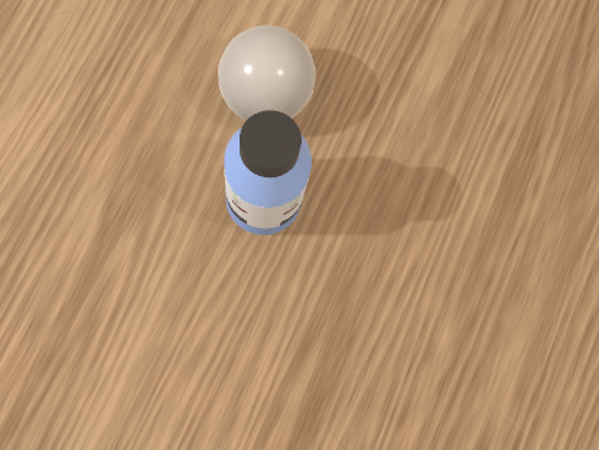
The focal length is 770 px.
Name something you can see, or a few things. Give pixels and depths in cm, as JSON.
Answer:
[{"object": "bottle", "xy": [266, 173], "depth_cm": 37.4}, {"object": "ball", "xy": [266, 72], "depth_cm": 42.3}]

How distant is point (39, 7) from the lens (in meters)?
0.483

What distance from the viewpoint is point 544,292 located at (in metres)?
0.458

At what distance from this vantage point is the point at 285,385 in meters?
0.431

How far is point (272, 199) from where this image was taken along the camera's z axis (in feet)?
1.283

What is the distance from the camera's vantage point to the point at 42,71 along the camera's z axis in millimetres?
471

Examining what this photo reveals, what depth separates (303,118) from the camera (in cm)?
47.6

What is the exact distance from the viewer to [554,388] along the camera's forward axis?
0.443 metres

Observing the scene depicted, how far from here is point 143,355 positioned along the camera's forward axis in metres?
0.429
